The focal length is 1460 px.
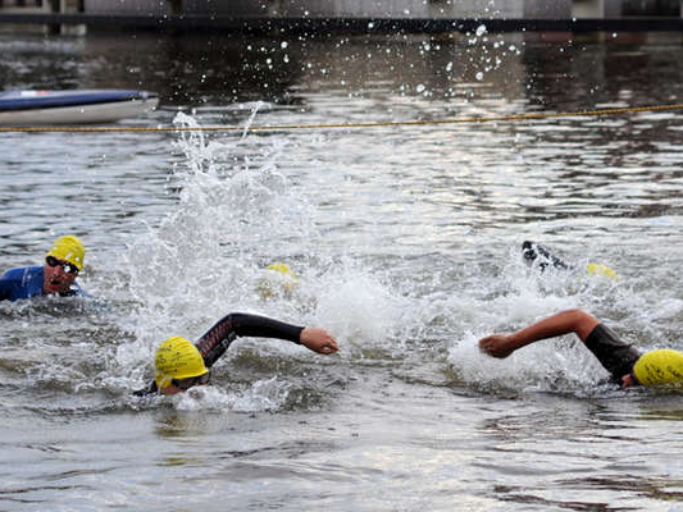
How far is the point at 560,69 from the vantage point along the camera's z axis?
157ft

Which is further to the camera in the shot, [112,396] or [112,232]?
[112,232]

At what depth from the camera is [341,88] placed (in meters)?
41.0

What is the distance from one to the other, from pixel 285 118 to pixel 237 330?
72.4ft

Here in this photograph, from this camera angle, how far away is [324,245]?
18104mm

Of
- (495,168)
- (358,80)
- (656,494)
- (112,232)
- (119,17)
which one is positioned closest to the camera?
(656,494)

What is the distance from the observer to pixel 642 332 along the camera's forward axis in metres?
13.3

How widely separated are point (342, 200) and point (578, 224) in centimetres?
393

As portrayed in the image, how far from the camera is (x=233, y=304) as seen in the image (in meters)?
14.4

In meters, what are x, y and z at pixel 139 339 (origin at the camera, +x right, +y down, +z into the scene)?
(-1.76, 0.73, 12.78)

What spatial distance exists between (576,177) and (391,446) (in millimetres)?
14324

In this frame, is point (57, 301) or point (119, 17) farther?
point (119, 17)

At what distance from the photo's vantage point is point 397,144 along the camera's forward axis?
28276 millimetres

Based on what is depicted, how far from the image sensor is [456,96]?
38.1 m

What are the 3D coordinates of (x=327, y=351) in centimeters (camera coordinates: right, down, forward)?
(-11, 72, 1098)

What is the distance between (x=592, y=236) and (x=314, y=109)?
57.5 ft

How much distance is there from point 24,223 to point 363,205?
4719mm

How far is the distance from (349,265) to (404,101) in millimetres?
21503

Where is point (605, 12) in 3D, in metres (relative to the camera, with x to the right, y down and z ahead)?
(13.09, -12.11, 71.94)

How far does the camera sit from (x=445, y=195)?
21968mm

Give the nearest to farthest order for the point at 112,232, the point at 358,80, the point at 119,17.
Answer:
the point at 112,232
the point at 358,80
the point at 119,17

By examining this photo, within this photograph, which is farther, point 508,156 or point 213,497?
point 508,156

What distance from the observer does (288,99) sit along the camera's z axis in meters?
38.1
